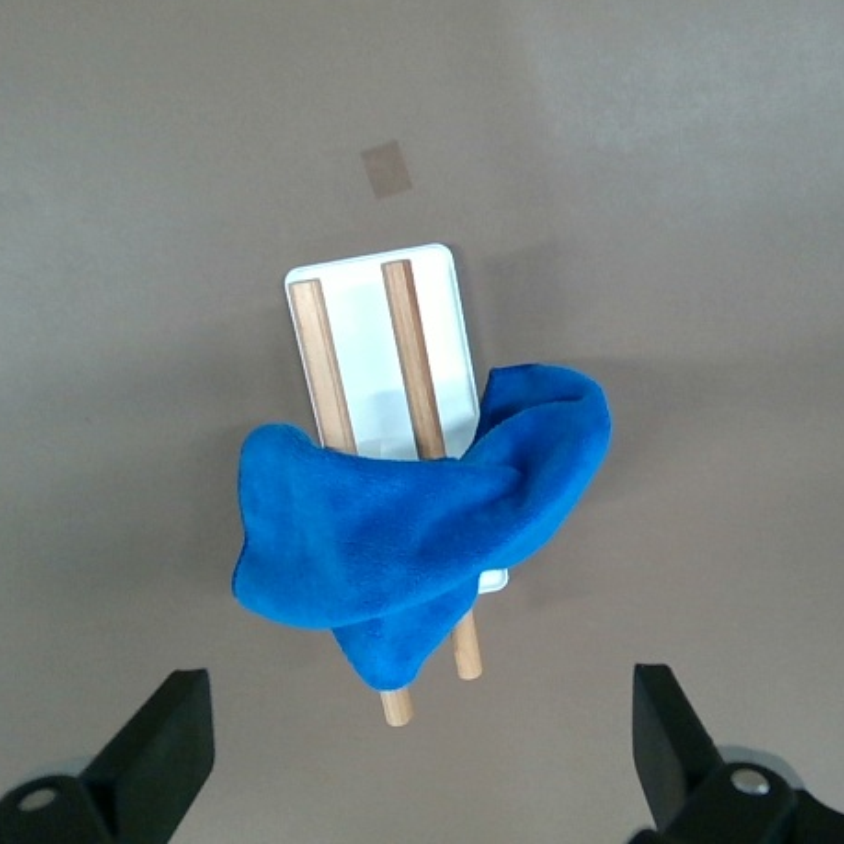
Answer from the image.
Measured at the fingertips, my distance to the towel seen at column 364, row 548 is 170 millimeters.
